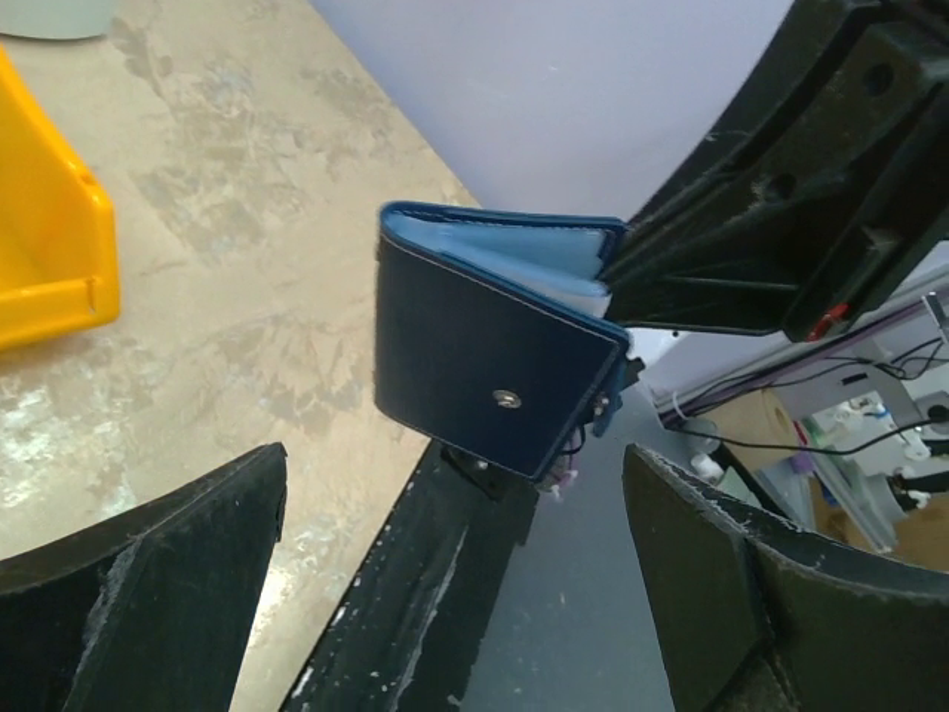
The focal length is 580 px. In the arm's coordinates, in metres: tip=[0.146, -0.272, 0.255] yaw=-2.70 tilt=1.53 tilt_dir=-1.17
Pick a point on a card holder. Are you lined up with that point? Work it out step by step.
Card holder: pixel (498, 352)
Going straight down, the gripper lands at: (139, 632)
Gap right in the picture ≈ 0.016 m
Gap up in the picture ≈ 0.040 m
Picture right, in the arm's axes = (cos(yaw), sin(yaw)) = (cos(-2.70), sin(-2.70)) = (-0.904, -0.427)
Picture up, in the arm's axes = (-sin(yaw), cos(yaw)) = (0.427, -0.904)
Move = gap right × picture right + gap up × picture up = 0.016 × (-0.904, -0.427) + 0.040 × (0.427, -0.904) = (0.003, -0.043) m
Goal = tip + move = (0.146, -0.272) + (0.003, -0.043) = (0.149, -0.315) m
Distance to move = √(0.003² + (-0.043)²) = 0.043 m
Lined up (within 0.02 m)? 0.043 ≥ 0.02, so no
